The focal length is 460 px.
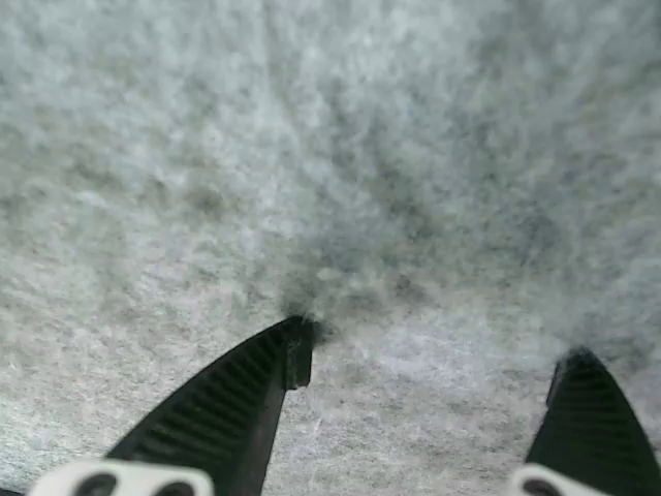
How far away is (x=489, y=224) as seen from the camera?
0.082 metres

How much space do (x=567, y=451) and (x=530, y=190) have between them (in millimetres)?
46

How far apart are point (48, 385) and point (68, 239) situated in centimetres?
7.8

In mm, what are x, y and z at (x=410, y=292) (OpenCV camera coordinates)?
(15, 9, 98)

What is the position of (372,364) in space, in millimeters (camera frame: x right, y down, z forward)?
(8, 29, 119)

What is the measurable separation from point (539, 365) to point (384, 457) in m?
0.072

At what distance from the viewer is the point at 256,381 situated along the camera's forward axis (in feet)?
0.308

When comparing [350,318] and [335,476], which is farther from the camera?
[335,476]

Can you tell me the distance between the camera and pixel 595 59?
0.060 m

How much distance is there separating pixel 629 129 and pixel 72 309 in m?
0.123

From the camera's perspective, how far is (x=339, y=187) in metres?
0.080

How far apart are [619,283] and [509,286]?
20 millimetres

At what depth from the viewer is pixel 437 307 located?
0.100 m

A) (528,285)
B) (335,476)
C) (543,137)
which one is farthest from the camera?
(335,476)

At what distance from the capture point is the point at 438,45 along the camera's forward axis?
6.2 cm

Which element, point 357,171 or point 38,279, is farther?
point 38,279

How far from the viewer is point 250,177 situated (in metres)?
0.081

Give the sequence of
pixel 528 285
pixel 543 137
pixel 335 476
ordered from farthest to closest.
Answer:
pixel 335 476 → pixel 528 285 → pixel 543 137

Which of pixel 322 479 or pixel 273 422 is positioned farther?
pixel 322 479

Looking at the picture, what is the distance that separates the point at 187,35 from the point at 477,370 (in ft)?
0.313

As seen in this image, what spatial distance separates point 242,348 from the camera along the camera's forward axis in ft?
0.330

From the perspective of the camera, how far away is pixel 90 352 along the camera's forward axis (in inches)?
5.17

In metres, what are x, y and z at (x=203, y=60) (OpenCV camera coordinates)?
(-0.019, -0.027, 0.067)
